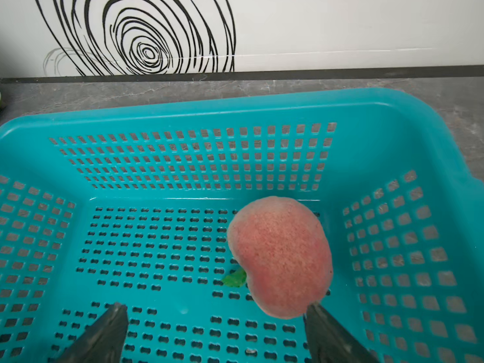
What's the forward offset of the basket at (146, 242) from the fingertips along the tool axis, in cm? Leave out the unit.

11

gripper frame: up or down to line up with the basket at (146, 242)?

down

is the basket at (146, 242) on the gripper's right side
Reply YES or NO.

NO

